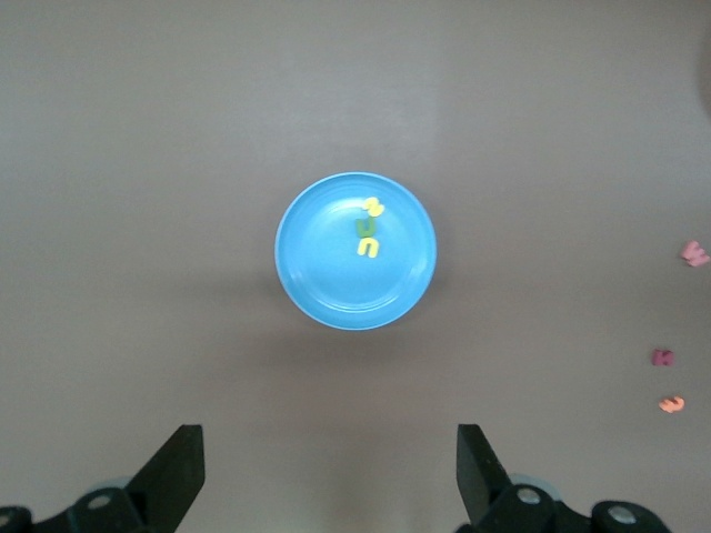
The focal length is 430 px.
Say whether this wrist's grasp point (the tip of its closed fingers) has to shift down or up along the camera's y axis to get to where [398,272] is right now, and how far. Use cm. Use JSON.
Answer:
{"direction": "up", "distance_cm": 6.1}

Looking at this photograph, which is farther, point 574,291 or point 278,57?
point 574,291

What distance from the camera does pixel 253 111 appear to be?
516 millimetres

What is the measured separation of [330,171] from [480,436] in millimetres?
440

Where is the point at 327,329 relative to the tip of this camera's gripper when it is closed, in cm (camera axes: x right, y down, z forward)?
(-3.2, 1.4, 40.7)

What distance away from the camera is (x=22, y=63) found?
0.494 m

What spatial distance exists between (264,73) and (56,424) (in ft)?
1.766

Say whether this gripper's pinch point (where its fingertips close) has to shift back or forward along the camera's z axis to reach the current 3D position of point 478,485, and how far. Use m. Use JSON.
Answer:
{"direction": "back", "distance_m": 0.041}

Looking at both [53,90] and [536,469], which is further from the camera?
[536,469]

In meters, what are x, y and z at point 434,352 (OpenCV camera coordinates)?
(0.103, 0.110, 0.585)

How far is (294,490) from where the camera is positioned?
2.016ft

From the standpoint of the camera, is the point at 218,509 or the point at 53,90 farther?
the point at 218,509

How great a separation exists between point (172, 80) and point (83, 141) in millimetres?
131

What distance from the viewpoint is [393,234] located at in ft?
1.792

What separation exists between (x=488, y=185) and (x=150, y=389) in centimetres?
51.9

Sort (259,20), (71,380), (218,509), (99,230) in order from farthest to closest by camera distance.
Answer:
1. (218,509)
2. (71,380)
3. (99,230)
4. (259,20)

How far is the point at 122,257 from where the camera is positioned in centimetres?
54.0

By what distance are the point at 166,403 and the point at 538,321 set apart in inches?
20.39

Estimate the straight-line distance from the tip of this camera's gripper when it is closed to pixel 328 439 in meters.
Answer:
0.472

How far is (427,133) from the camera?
531mm

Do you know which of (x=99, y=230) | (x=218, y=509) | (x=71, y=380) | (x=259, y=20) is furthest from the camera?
(x=218, y=509)

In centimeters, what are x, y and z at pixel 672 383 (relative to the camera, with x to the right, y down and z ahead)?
(45.2, 16.2, 61.4)

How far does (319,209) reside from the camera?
53.6cm

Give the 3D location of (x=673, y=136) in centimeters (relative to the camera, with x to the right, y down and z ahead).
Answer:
(40.4, -17.4, 54.7)

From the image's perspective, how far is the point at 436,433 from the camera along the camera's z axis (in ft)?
1.998

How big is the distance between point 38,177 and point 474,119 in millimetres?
538

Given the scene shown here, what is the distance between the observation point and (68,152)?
0.514m
